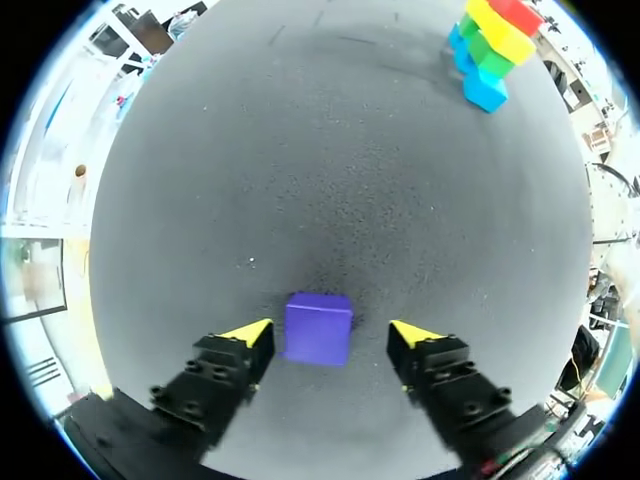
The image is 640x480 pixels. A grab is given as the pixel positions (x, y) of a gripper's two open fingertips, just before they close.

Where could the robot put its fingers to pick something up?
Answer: [[273, 315], [366, 325]]

